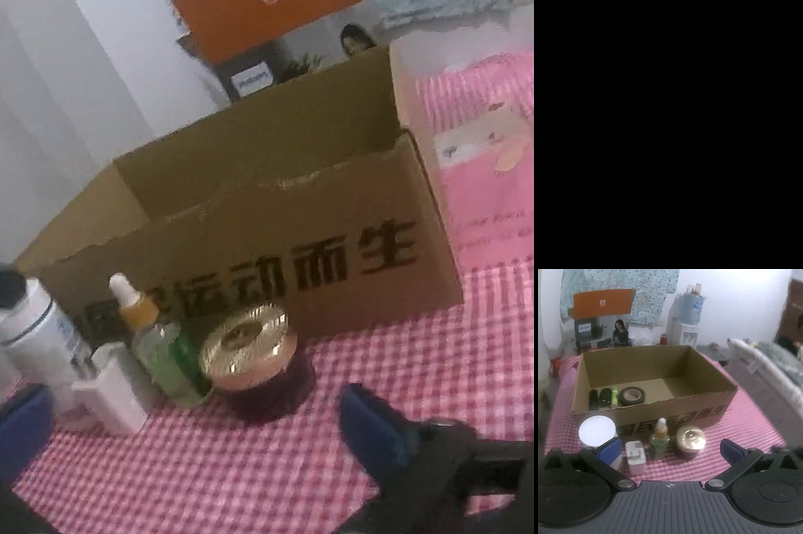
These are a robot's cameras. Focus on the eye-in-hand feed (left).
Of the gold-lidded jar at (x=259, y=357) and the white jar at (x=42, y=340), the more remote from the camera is the white jar.
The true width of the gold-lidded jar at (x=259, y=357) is 2.0 inches.
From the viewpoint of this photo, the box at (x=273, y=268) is 12.3 inches away.
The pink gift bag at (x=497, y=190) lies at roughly 14.1 inches from the camera.
